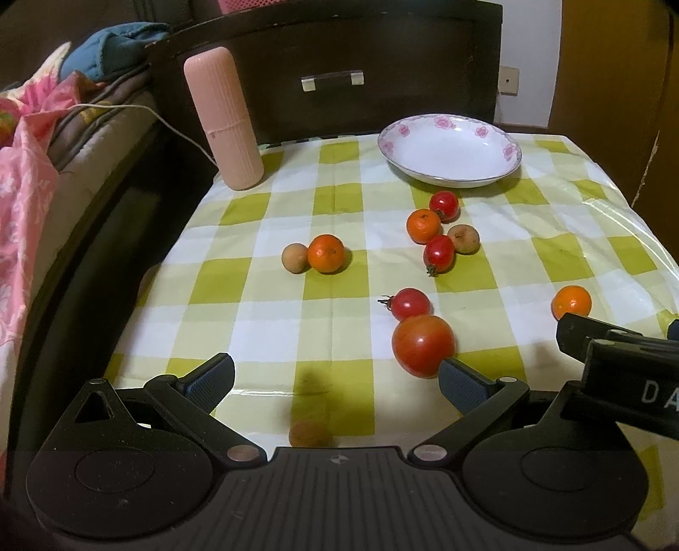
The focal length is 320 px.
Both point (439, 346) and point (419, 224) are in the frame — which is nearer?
point (439, 346)

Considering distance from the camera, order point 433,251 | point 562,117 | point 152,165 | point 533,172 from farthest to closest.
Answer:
point 562,117
point 152,165
point 533,172
point 433,251

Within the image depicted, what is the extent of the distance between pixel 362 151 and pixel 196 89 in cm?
24.3

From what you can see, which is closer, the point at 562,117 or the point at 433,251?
the point at 433,251

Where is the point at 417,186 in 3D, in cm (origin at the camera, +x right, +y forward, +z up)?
(9.3, 35.6, 12.0)

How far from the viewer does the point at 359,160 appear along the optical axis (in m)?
0.41

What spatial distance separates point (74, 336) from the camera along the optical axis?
0.743 feet

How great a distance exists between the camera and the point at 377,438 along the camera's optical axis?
188 mm

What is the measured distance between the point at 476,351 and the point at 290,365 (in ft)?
0.46

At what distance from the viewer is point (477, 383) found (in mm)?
103

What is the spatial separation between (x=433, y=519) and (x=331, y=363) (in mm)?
189

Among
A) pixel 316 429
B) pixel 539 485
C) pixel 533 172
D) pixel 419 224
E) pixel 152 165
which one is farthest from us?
pixel 152 165

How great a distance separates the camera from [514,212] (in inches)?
12.17

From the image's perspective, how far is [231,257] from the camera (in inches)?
12.33

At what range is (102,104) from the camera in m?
0.28

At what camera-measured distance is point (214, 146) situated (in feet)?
1.13

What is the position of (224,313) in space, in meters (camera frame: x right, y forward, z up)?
(-0.101, 0.268, -0.023)

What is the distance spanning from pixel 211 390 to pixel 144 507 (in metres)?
0.08

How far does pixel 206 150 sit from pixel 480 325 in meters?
0.49

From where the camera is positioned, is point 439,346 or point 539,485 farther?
point 439,346

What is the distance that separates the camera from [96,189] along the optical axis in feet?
0.92

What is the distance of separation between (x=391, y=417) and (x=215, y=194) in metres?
0.36

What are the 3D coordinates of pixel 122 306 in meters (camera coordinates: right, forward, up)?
(-0.245, 0.298, -0.021)
